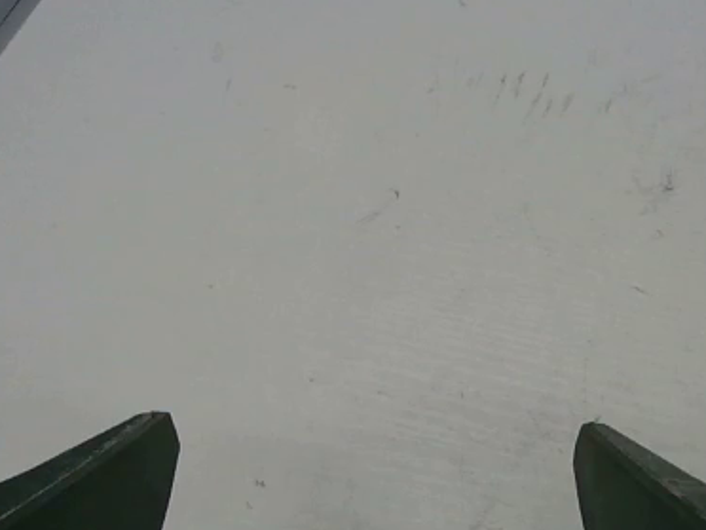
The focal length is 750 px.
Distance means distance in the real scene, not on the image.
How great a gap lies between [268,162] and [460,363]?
113mm

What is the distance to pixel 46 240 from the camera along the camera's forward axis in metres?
0.28

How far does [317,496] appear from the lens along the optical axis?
0.685 ft

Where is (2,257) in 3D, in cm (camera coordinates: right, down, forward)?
(-12.6, -0.2, 27.8)

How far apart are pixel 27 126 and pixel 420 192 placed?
0.547 feet

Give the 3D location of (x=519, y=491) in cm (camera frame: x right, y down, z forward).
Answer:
(4.7, 6.3, 20.3)

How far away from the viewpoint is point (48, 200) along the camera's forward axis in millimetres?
293

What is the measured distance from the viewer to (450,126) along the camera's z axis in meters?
0.29

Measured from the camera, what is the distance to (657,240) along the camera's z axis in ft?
0.81

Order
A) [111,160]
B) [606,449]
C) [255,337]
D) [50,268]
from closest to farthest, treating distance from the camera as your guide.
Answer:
[606,449]
[255,337]
[50,268]
[111,160]

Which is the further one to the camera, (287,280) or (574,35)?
(574,35)

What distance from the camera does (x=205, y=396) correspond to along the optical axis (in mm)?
233

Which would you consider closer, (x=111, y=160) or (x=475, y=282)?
(x=475, y=282)

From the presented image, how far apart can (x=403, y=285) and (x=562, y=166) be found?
7.7 cm

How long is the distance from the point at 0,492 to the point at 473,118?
230 millimetres

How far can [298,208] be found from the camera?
27.6 centimetres

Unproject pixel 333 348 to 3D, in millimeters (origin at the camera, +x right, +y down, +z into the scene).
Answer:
(-6, 27, 238)

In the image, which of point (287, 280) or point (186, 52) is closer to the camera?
point (287, 280)

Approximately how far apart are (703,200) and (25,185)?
0.25m

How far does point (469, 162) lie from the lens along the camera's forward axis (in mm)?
279

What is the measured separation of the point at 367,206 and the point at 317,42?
9.5 cm

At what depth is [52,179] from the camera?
299 mm

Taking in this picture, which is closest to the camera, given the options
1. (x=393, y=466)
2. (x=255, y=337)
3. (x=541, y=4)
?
(x=393, y=466)
